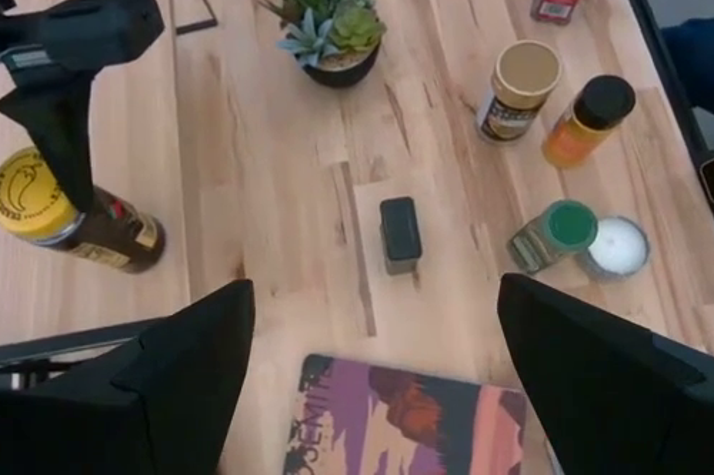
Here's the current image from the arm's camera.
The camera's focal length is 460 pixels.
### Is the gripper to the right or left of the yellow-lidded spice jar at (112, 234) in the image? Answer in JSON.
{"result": "right"}

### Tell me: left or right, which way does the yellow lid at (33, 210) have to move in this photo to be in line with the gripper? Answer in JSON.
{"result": "right"}

